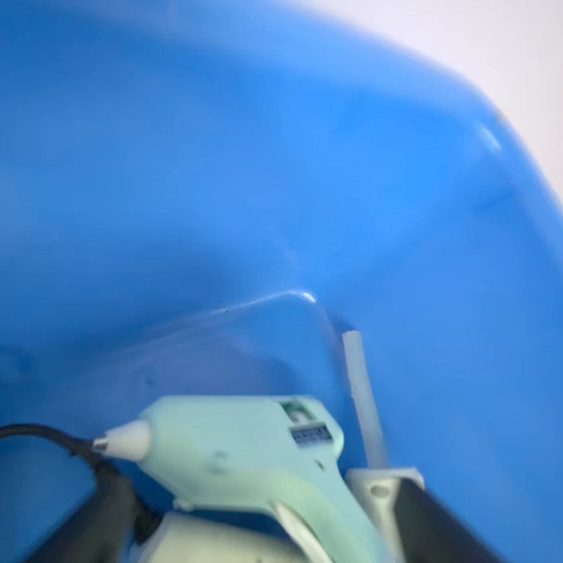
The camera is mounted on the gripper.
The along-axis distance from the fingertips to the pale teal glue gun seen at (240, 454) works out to 10 millimeters.
